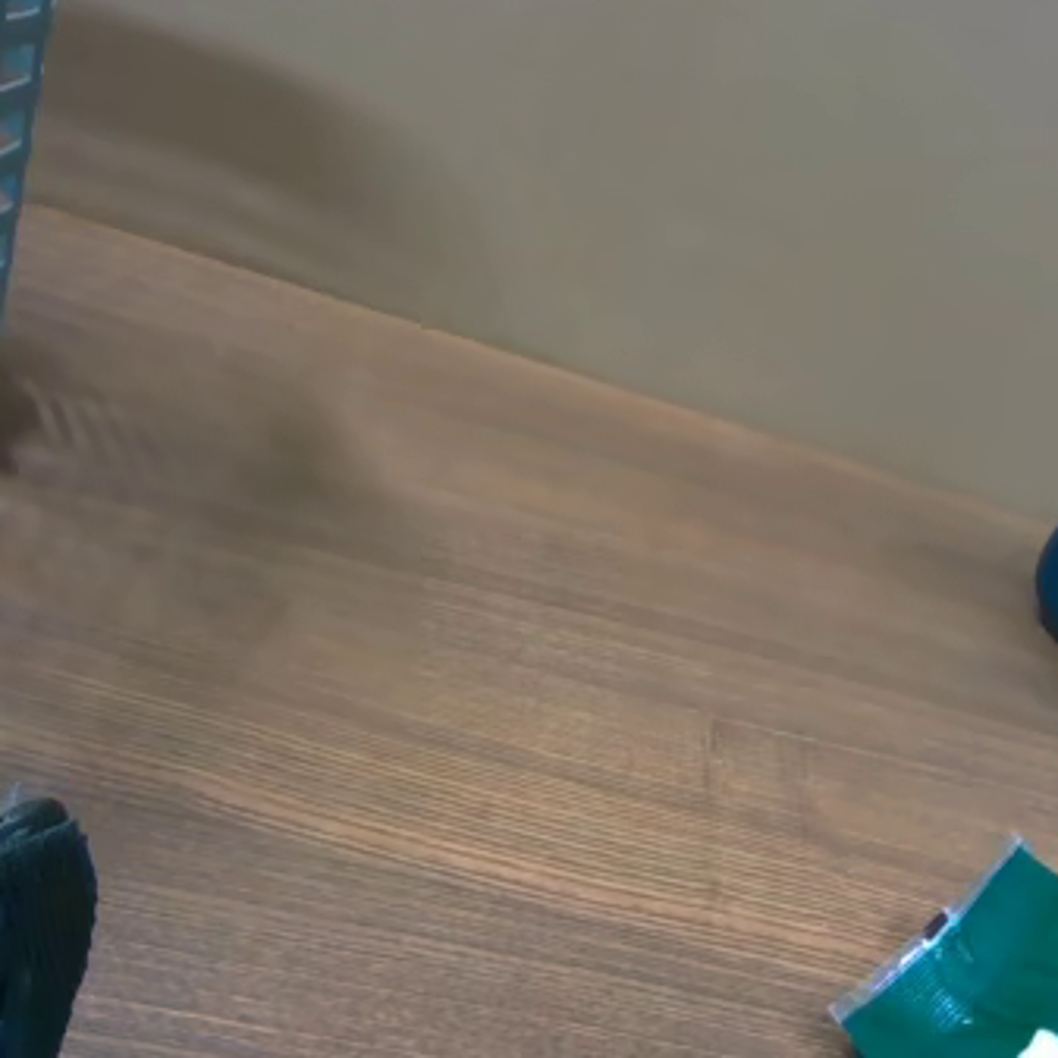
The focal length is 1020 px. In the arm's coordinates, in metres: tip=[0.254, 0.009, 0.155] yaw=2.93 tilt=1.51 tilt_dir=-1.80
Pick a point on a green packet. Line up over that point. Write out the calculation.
Green packet: at (1015, 981)
Spot straight below the gripper: below the picture
Error right in the picture ≈ 0.184 m
Error up in the picture ≈ 0.137 m
Picture right, in the arm's axes = (cos(yaw), sin(yaw)) = (cos(2.93), sin(2.93)) = (-0.978, 0.210)
Picture up, in the arm's axes = (-sin(yaw), cos(yaw)) = (-0.210, -0.978)
Move = error right × picture right + error up × picture up = 0.184 × (-0.978, 0.210) + 0.137 × (-0.210, -0.978) = (-0.209, -0.095) m
Target = tip + move = (0.254, 0.009) + (-0.209, -0.095) = (0.045, -0.086) m
Length of the move = √((-0.209)² + (-0.095)²) = 0.230 m
Already lined up (within 0.02 m)? 0.230 ≥ 0.02, so no
